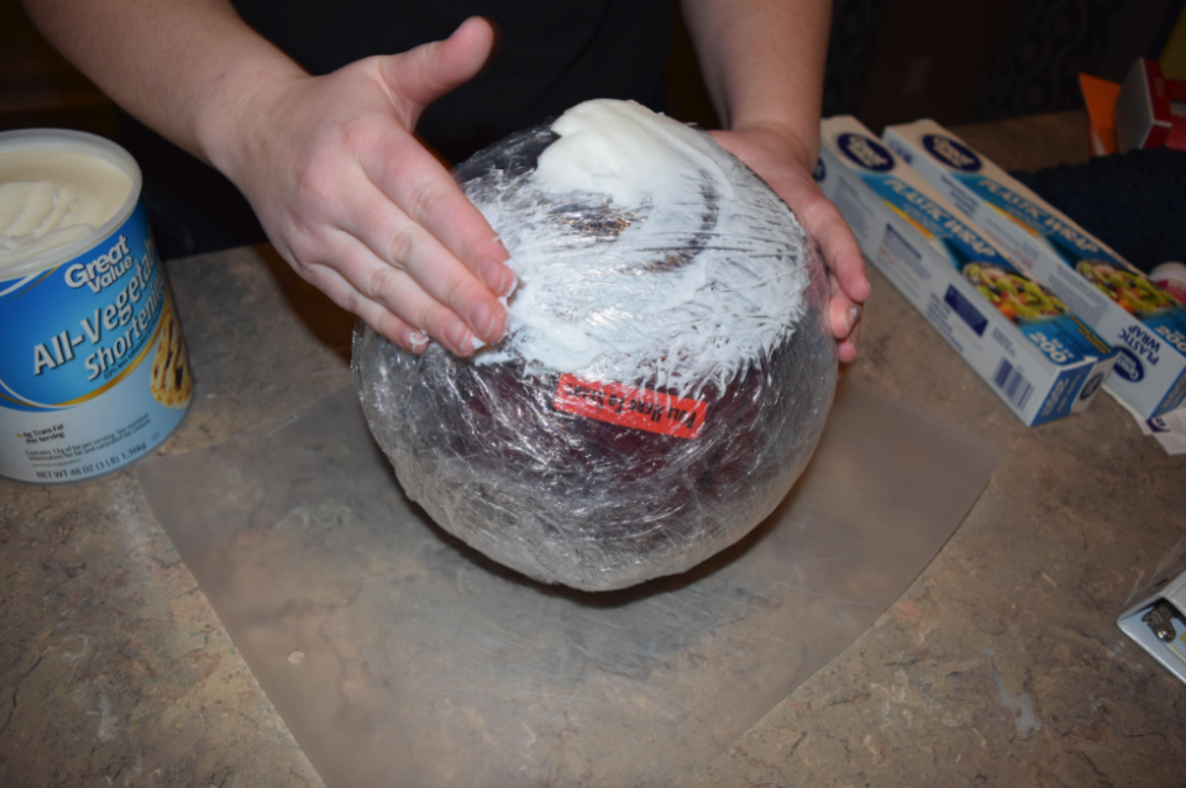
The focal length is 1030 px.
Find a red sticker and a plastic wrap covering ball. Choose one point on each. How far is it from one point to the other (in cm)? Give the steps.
Red sticker: at (631, 406), depth ≈ 49.5 cm
Plastic wrap covering ball: at (617, 361), depth ≈ 49.2 cm
Difference in the image plane ≈ 2.3 cm
Depth difference = 49.5 − 49.2 = 0.3 cm
Distance = √(difference in the image plane² + depth difference²) = √(2.3² + 0.3²) = 2.3 cm
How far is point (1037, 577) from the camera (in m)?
0.656
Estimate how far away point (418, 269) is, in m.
0.482
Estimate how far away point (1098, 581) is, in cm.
65.3
